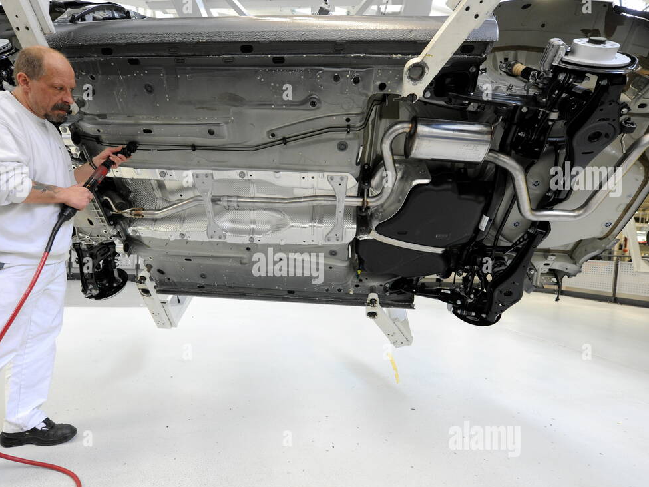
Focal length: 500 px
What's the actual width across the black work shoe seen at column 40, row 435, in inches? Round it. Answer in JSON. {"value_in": 4}
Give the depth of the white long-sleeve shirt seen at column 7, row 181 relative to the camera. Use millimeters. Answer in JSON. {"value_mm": 1691}
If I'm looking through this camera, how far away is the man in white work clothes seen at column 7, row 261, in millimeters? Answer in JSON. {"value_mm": 1821}
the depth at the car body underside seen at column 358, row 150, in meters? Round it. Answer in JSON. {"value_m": 1.99}
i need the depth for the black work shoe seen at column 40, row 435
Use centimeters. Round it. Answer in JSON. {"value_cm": 216}
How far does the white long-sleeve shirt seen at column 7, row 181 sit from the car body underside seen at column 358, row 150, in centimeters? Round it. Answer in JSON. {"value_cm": 129}
